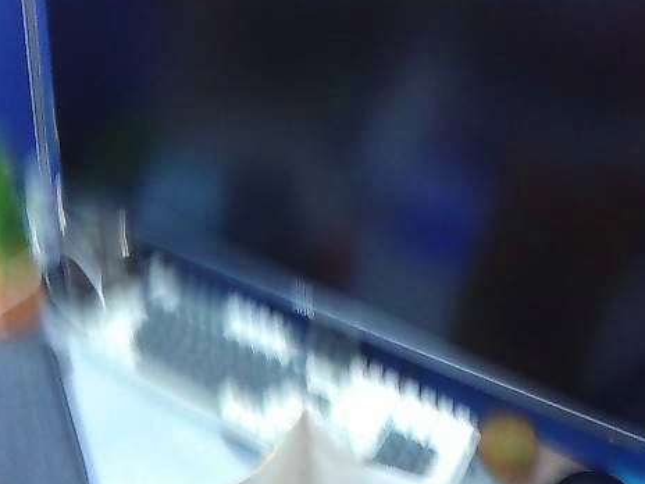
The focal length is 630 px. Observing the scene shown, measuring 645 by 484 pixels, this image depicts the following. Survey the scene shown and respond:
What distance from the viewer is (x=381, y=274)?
546 mm

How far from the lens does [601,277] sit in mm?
457

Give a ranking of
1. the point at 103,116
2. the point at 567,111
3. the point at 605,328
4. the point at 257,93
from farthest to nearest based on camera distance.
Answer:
the point at 103,116 → the point at 257,93 → the point at 605,328 → the point at 567,111

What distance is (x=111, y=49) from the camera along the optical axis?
585 millimetres

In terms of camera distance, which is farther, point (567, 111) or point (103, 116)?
point (103, 116)

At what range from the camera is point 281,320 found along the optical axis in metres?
0.783

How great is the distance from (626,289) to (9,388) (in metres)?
0.593

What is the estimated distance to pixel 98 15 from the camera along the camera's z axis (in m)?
0.578

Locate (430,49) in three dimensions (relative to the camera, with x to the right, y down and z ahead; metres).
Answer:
(0.074, -0.133, 0.447)

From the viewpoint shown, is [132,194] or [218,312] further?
[218,312]

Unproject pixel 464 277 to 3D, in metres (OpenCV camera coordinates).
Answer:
(0.115, 0.029, 0.509)

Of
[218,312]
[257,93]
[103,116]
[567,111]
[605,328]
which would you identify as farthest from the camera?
[218,312]

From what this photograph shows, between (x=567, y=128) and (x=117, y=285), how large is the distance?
1.911 feet

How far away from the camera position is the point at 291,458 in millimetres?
317

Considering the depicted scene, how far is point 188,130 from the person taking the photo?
1.905 ft

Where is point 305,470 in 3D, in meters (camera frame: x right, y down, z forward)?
(-0.009, 0.121, 0.330)

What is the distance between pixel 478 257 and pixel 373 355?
268 millimetres

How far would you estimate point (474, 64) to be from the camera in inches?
17.19

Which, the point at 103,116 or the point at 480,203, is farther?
the point at 103,116

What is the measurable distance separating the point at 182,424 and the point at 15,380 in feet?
0.598

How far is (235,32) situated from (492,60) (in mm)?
207

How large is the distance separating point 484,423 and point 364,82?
38.8cm

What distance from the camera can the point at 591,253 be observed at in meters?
0.453
